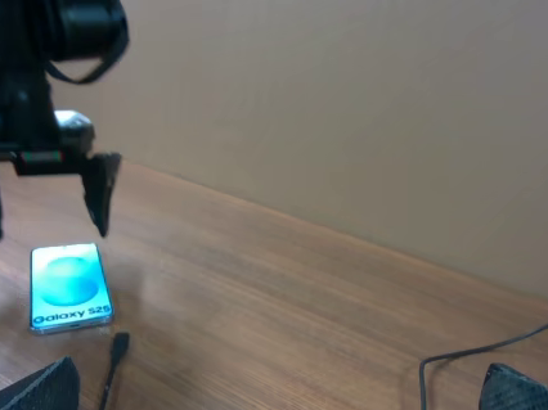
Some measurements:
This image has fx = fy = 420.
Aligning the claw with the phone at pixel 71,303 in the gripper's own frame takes 19.8 cm left and 15.4 cm down.
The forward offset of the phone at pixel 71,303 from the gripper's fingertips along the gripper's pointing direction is 25.2 cm.
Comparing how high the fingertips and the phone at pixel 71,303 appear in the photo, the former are lower.
